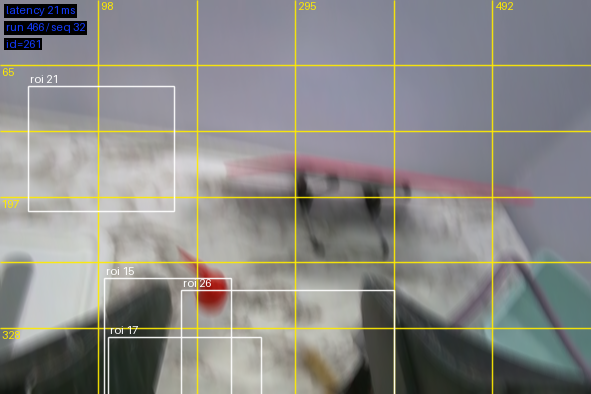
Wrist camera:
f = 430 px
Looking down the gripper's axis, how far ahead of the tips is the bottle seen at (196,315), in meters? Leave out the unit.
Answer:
0.165
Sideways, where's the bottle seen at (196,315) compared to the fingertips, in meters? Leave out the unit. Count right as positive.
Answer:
-0.096
